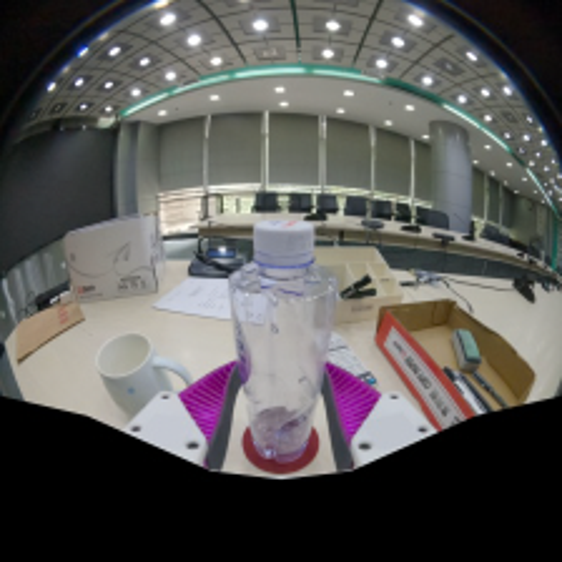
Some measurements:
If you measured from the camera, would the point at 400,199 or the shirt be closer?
I can't tell, because I don't see any shirt.
